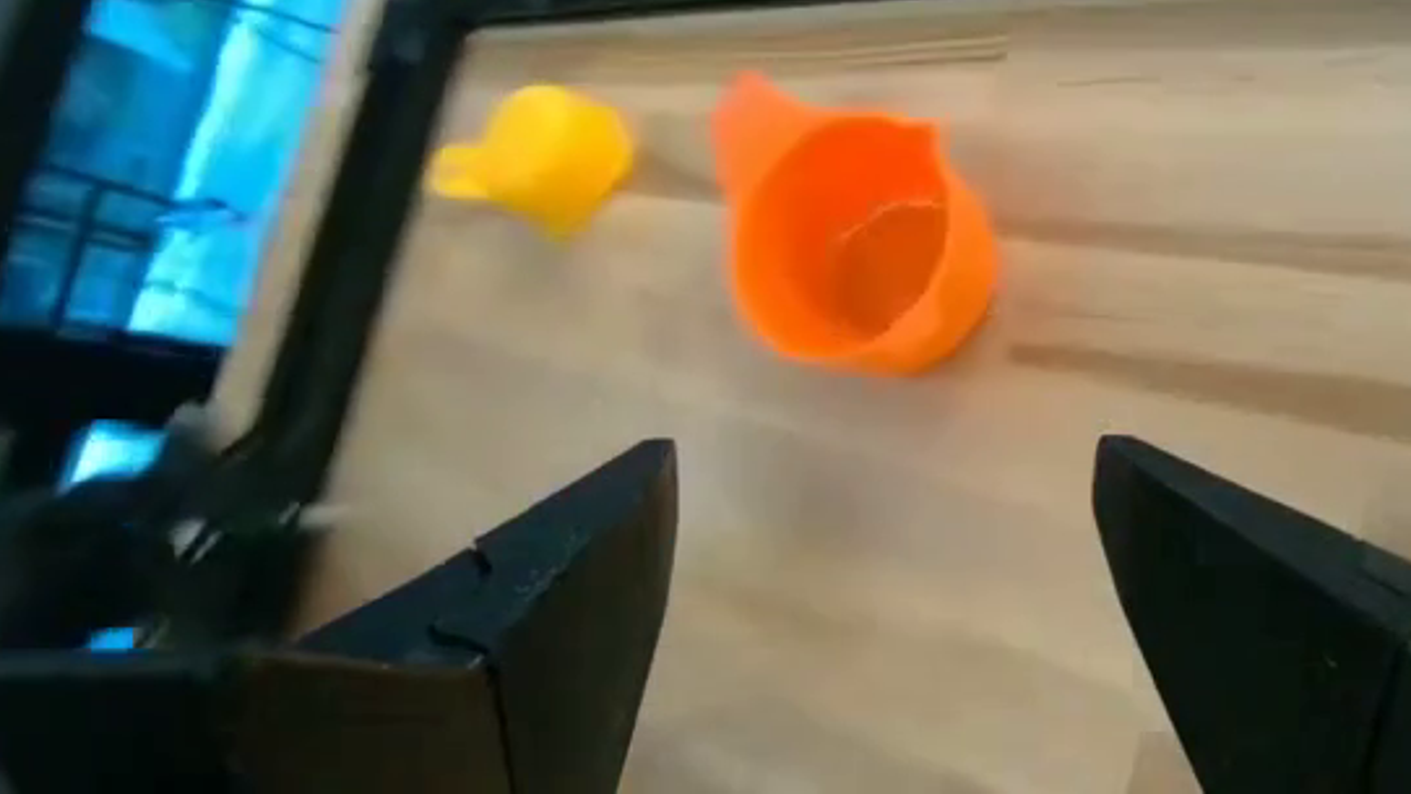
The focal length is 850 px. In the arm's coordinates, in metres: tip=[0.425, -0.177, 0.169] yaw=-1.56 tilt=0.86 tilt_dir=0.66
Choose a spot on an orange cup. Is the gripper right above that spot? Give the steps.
Orange cup: pixel (860, 225)
Spot straight below the gripper: (1203, 529)
Offset right in the image ≈ -0.108 m
Offset up in the image ≈ 0.118 m
Image right, in the arm's axes = (cos(yaw), sin(yaw)) = (cos(-1.56), sin(-1.56)) = (0.011, -1.000)
Image up, in the arm's axes = (-sin(yaw), cos(yaw)) = (1.000, 0.011)
Move = offset right × image right + offset up × image up = -0.108 × (0.011, -1.000) + 0.118 × (1.000, 0.011) = (0.117, 0.109) m
Goal = tip + move = (0.425, -0.177) + (0.117, 0.109) = (0.542, -0.068) m
Distance to move = √(0.117² + 0.109²) = 0.160 m
Lined up (within 0.02 m)? 0.160 ≥ 0.02, so no
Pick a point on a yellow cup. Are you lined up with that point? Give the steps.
Yellow cup: pixel (547, 165)
Spot straight below the gripper: (1203, 529)
Offset right in the image ≈ -0.258 m
Offset up in the image ≈ 0.174 m
Image right, in the arm's axes = (cos(yaw), sin(yaw)) = (cos(-1.56), sin(-1.56)) = (0.011, -1.000)
Image up, in the arm's axes = (-sin(yaw), cos(yaw)) = (1.000, 0.011)
Move = offset right × image right + offset up × image up = -0.258 × (0.011, -1.000) + 0.174 × (1.000, 0.011) = (0.171, 0.260) m
Goal = tip + move = (0.425, -0.177) + (0.171, 0.260) = (0.596, 0.083) m
Distance to move = √(0.171² + 0.260²) = 0.311 m
Lined up (within 0.02 m)? 0.311 ≥ 0.02, so no
